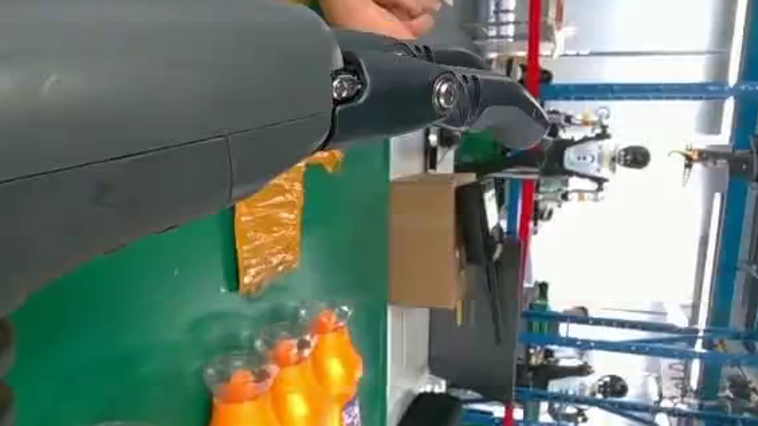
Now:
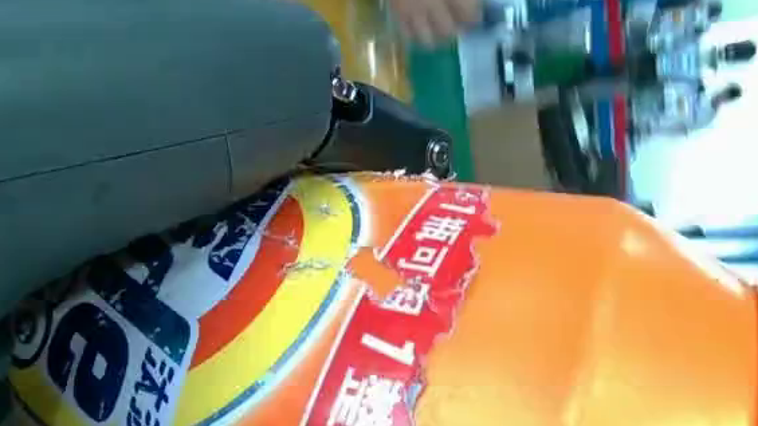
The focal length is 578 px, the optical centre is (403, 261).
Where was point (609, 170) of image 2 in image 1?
[512, 253]
